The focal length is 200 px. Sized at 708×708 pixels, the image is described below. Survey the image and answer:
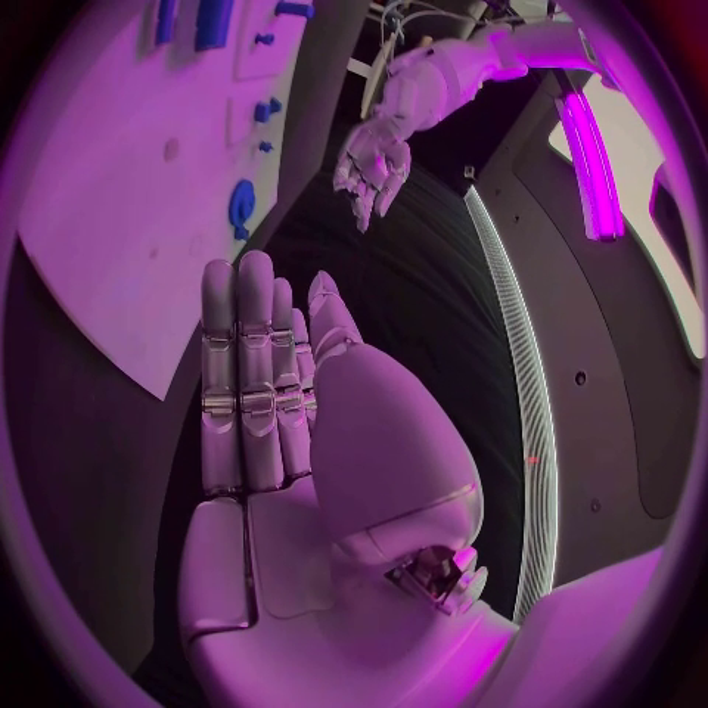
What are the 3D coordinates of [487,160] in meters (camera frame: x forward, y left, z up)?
(1.877, -1.968, 2.202)

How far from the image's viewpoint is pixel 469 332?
1.204 m

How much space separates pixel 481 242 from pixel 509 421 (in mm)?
1815

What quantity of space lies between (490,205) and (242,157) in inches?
115.57

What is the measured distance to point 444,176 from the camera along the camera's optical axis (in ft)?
7.144

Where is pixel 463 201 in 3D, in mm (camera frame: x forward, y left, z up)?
(2391, -1761, 1866)

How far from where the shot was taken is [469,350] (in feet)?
3.732

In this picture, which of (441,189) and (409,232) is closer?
(409,232)

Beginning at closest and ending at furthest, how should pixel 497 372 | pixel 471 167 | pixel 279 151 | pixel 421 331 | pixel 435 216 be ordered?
pixel 279 151 → pixel 421 331 → pixel 497 372 → pixel 435 216 → pixel 471 167

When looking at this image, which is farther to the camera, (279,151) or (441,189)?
(441,189)

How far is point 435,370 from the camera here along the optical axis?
952 millimetres

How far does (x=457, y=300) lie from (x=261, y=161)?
4.500 feet

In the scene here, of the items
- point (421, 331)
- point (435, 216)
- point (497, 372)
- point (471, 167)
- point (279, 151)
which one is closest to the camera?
point (279, 151)

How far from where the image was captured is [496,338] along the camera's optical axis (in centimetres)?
136.7

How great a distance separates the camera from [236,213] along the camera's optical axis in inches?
9.36

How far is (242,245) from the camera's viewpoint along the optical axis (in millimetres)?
311

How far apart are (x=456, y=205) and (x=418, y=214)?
120.0cm

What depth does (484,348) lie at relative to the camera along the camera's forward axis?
4.031 feet

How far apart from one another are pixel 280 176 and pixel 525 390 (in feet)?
6.279

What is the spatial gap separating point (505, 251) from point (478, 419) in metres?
1.682

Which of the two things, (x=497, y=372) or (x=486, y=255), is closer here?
(x=497, y=372)

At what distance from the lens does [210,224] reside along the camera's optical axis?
199mm

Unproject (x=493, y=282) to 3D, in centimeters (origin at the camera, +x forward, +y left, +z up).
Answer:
(175.4, -156.1, 61.4)
